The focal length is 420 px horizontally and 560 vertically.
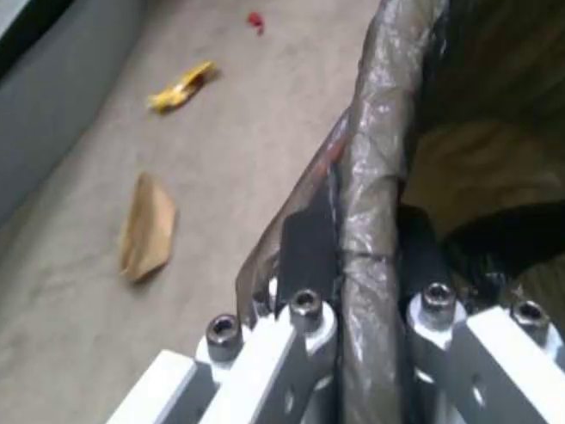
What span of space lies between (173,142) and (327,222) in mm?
873

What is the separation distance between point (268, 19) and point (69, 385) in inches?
35.71

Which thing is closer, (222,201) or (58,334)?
(58,334)

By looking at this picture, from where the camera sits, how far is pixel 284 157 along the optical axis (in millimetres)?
863

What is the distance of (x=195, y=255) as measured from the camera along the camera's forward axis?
73.0 cm

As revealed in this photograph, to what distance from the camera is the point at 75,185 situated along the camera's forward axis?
2.913 feet

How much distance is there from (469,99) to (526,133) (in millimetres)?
40

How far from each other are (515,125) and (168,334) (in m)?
0.541

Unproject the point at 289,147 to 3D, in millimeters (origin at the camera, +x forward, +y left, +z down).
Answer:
(881, -15, -100)

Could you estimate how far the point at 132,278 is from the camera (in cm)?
70.8

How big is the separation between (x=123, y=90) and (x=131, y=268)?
53.7cm

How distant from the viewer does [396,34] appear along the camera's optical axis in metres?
0.121

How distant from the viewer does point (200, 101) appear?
1.036 m

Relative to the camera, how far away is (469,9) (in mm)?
149

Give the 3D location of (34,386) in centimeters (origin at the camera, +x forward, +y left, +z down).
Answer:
(62.4, 34.6, 18.3)

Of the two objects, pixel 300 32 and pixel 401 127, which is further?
pixel 300 32

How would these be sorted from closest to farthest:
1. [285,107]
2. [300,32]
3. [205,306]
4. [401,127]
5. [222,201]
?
[401,127] < [205,306] < [222,201] < [285,107] < [300,32]

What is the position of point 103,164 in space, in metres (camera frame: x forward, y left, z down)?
(0.929, 0.380, -0.076)

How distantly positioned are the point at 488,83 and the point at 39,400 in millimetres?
644

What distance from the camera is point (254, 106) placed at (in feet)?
3.246

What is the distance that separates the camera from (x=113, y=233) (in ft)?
2.583

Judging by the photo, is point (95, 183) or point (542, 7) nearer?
point (542, 7)

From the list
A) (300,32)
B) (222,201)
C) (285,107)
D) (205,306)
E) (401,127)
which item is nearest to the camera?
(401,127)
